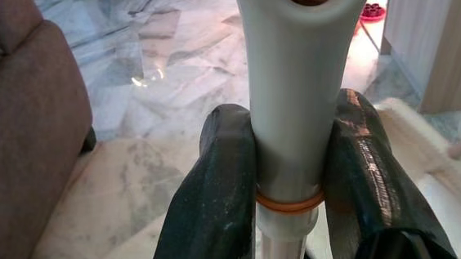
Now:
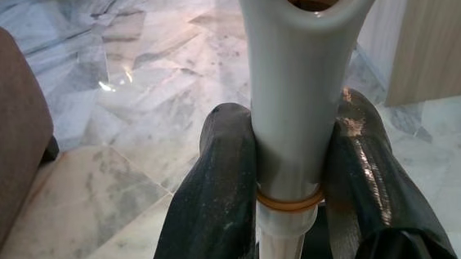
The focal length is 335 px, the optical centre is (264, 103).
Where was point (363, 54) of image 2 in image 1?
[398, 59]
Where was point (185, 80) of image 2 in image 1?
[217, 79]
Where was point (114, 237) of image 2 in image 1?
[147, 227]
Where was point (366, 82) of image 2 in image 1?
[399, 88]
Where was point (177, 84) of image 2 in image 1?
[210, 82]
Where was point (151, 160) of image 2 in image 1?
[183, 155]
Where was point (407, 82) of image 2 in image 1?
[444, 89]
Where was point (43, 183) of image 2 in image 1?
[81, 171]
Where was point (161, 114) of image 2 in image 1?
[193, 111]
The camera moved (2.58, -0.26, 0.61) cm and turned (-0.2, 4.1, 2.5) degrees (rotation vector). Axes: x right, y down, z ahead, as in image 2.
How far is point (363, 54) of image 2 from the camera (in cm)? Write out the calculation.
In image 1: (398, 59)
Lens distortion: small
With the camera's turn undone = (398, 59) rotated by (0.2, -4.1, -2.5) degrees = (369, 54)
Disparity in x = 369 - 363 = 6 px, too small to triangulate
Depth by eye ≈ 132.2 cm
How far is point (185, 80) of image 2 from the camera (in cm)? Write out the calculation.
In image 1: (217, 79)
Lens distortion: small
With the camera's turn undone = (217, 79) rotated by (0.2, -4.1, -2.5) degrees = (191, 80)
Disparity in x = 191 - 185 = 6 px, too small to triangulate
Depth by eye ≈ 137.9 cm
